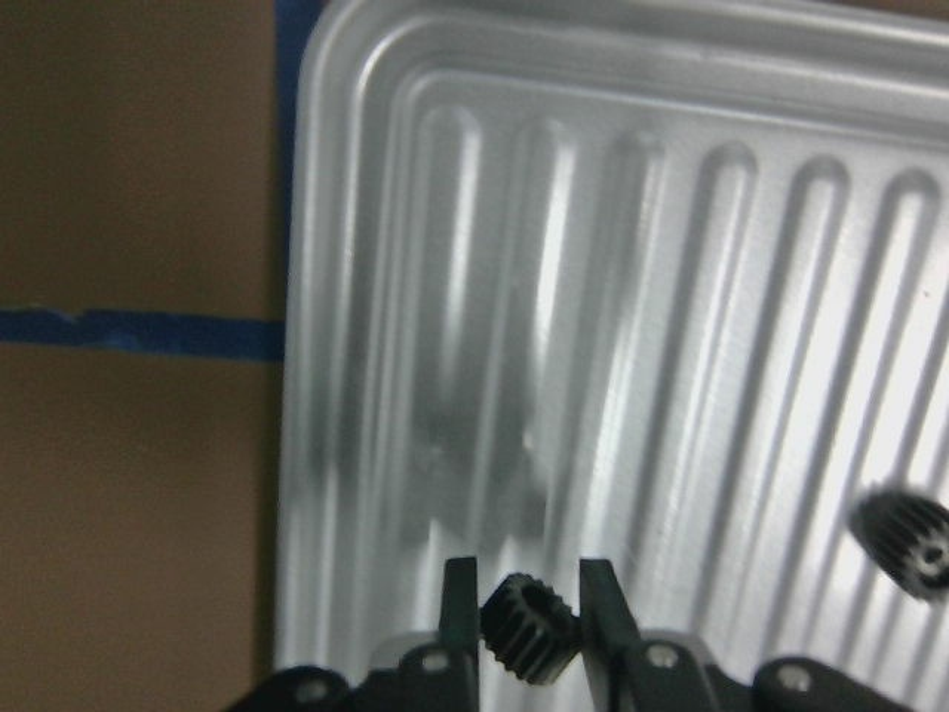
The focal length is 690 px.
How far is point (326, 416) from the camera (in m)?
0.163
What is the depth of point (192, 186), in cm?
15.1
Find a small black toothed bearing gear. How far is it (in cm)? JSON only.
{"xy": [900, 527], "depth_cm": 16.4}
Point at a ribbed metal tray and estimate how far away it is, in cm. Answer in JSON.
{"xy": [620, 258], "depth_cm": 15.4}
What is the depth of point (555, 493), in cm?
16.9
